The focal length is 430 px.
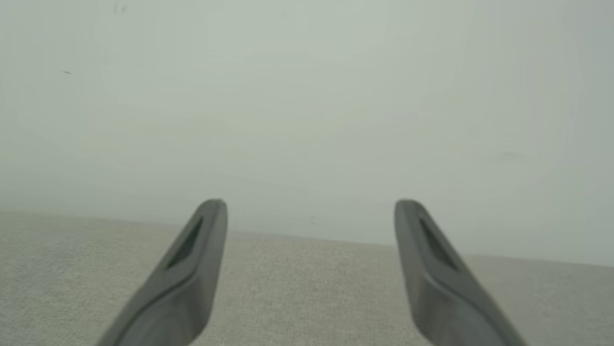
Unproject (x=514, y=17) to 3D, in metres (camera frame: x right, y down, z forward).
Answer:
(0.249, -0.186, 0.513)

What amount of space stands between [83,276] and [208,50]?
0.336 meters

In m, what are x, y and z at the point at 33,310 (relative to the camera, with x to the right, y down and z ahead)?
(-0.235, 0.118, 0.355)

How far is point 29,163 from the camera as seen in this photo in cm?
71.1

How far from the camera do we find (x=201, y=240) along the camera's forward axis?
93mm

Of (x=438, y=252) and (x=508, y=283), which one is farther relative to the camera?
(x=508, y=283)

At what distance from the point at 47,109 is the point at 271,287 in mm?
510

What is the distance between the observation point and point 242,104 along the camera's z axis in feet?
2.000

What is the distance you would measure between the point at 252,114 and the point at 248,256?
23.6cm

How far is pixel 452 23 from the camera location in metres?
0.526

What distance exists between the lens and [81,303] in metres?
0.365

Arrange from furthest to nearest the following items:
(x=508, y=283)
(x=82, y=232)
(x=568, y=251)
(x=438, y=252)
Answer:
1. (x=568, y=251)
2. (x=82, y=232)
3. (x=508, y=283)
4. (x=438, y=252)

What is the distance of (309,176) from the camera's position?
0.630 m

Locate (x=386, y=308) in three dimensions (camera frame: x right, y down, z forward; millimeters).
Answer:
(69, 117, 365)

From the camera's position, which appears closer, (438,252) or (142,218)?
(438,252)

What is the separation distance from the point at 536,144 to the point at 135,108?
56.9 cm

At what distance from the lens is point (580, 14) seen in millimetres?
500

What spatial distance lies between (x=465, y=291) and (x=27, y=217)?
62.1 centimetres

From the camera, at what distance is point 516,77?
53.6 centimetres

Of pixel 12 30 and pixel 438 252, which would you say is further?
pixel 12 30

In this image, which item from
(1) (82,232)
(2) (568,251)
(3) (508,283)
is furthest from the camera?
(2) (568,251)

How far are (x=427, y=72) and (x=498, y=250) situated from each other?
28.3 centimetres

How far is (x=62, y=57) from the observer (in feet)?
2.079
